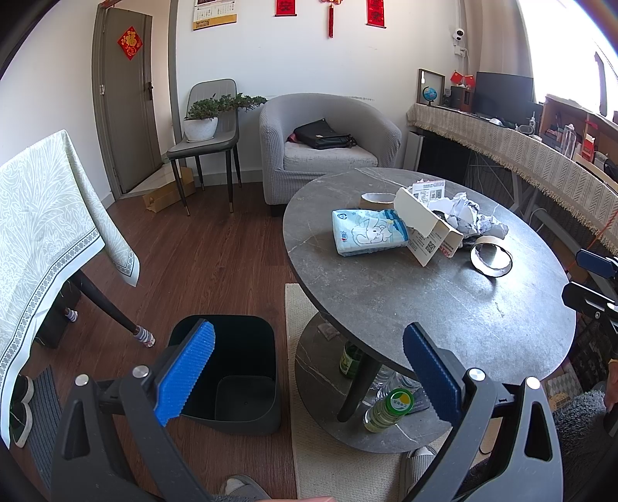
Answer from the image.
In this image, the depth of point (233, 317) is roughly 46.0 cm.
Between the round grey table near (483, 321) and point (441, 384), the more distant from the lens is the round grey table near (483, 321).
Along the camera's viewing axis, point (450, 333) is 16.4 cm out.
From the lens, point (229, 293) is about 87.6 cm away.
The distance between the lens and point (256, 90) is 130.6 cm.
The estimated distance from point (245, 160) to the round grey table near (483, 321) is 173.9 cm.
